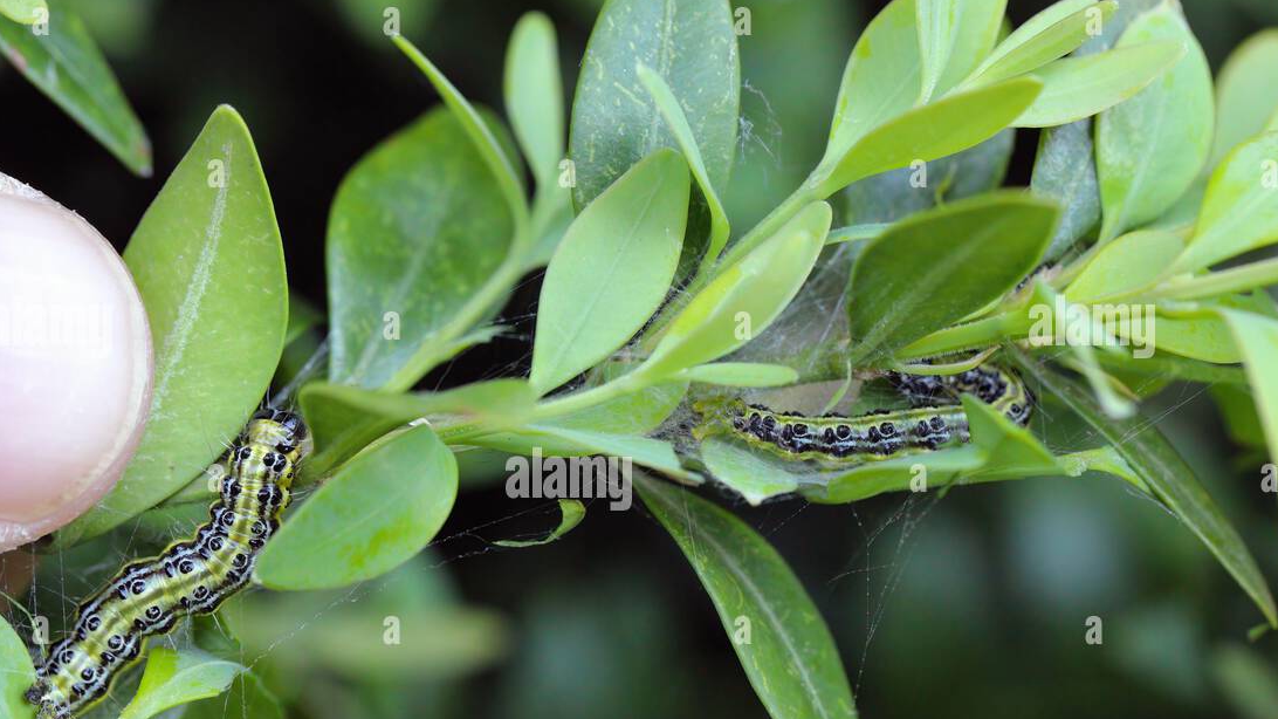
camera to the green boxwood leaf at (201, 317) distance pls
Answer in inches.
The depth is 3.3 in.
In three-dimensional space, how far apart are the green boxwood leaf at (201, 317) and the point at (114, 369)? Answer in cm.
0.7 cm or so.
